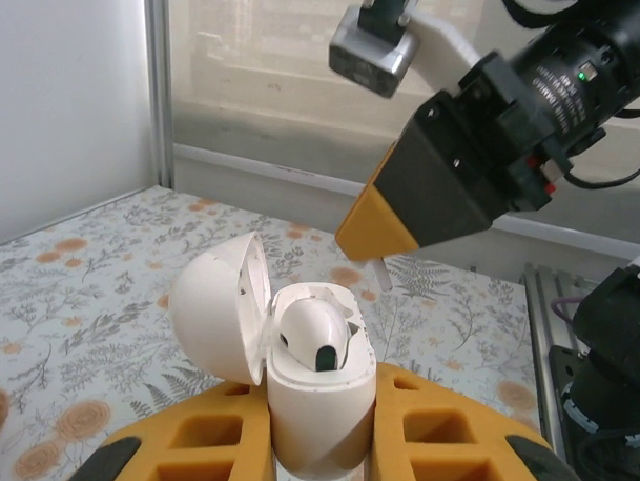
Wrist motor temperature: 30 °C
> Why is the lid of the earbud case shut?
It isn't shut; the lid is open.
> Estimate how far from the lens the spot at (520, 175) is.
0.18m.
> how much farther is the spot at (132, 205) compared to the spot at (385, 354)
0.28m.
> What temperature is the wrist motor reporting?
30 °C.
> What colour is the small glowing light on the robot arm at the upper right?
Green.
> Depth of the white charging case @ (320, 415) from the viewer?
0.07m.
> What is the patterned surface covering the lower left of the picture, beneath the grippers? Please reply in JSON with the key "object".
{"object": "floral-patterned table covering"}
